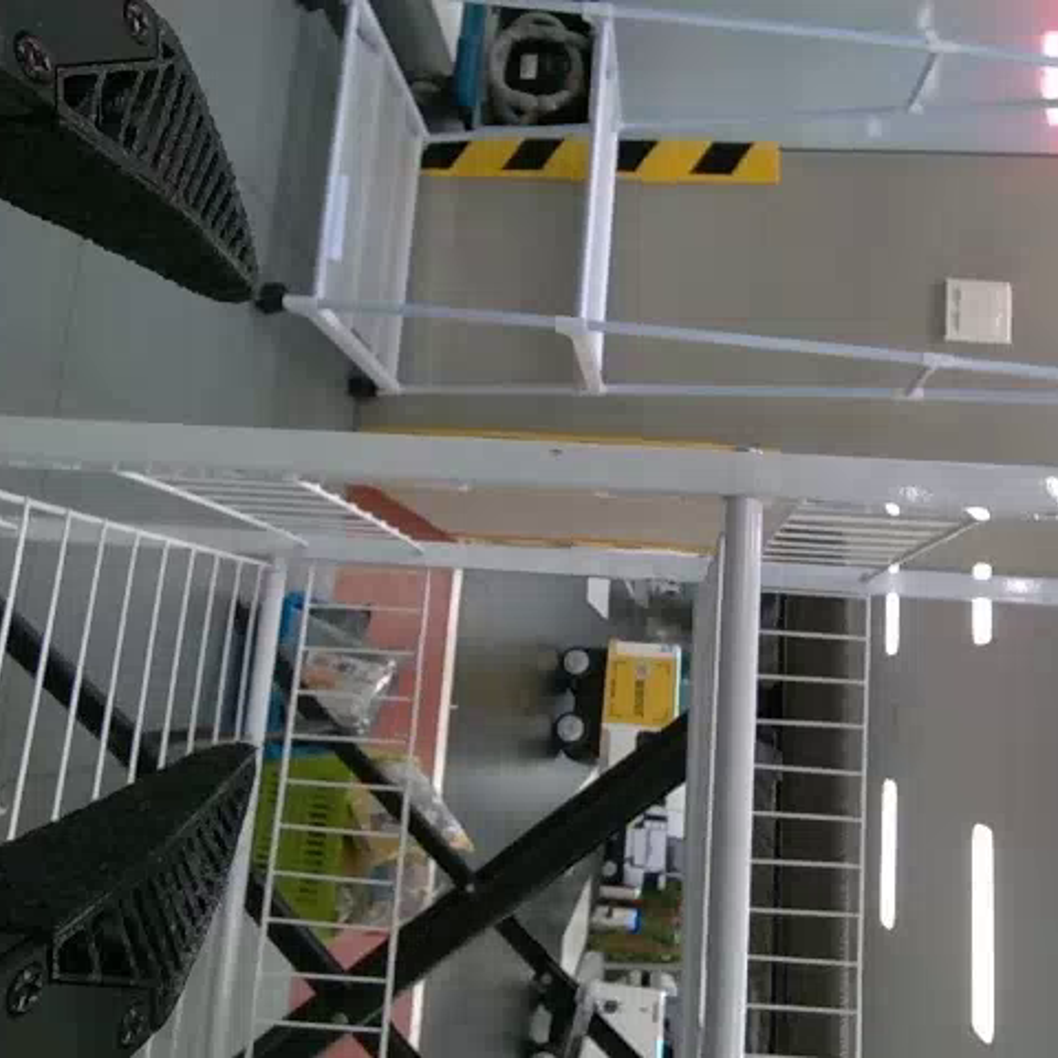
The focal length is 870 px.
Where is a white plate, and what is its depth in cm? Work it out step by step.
Pixel: (979, 309)
Endpoints: (944, 311), (1012, 311)
Size in the image = 1012 - 944 = 68 px
Physical size ≈ 12.5 cm
Distance from the camera = focal length × physical size / size in the image = 870 × 12.5 / 68 = 159.9 cm
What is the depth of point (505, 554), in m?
0.544
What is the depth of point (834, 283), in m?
1.636
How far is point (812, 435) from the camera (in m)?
1.575
